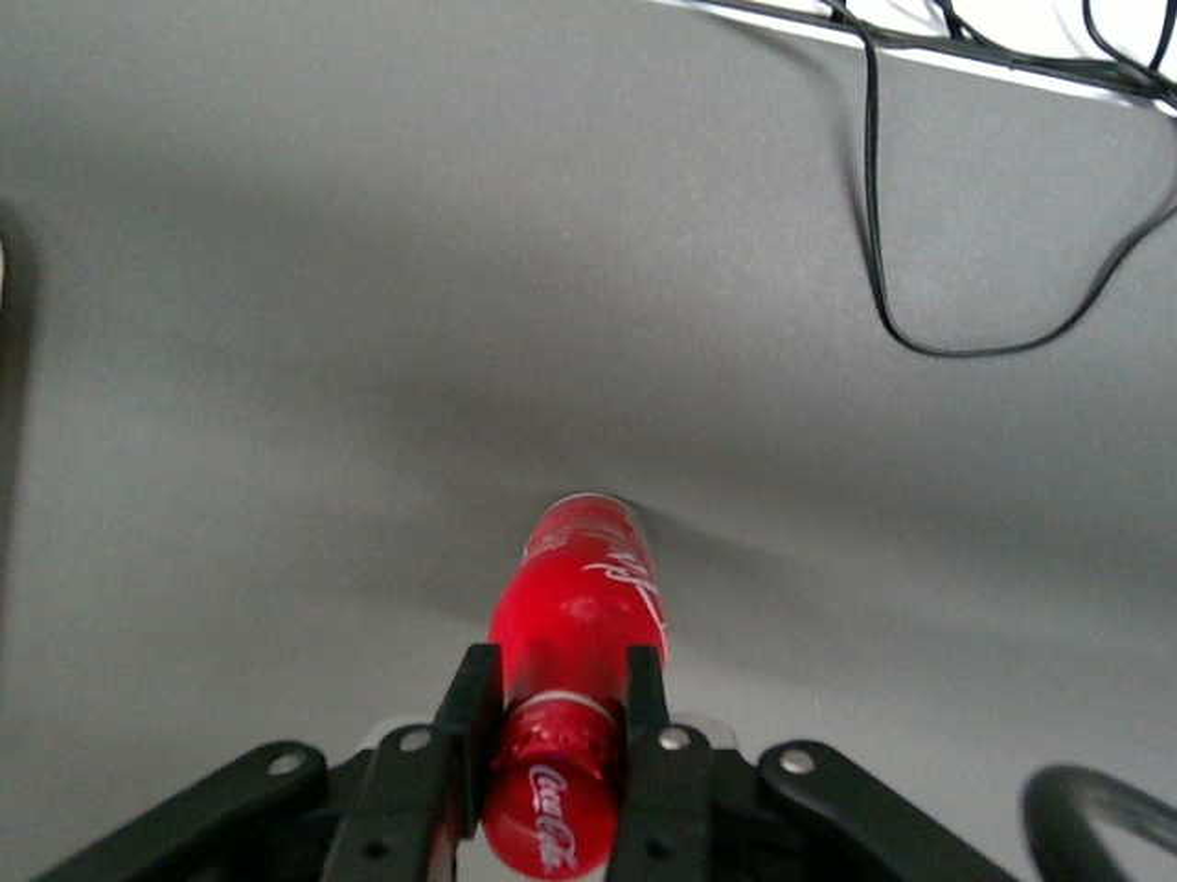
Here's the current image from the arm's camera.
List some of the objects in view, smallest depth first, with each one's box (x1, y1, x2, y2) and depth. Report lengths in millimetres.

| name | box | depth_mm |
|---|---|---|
| black cable | [710, 0, 1177, 358] | 288 |
| black cable | [1023, 766, 1177, 882] | 322 |

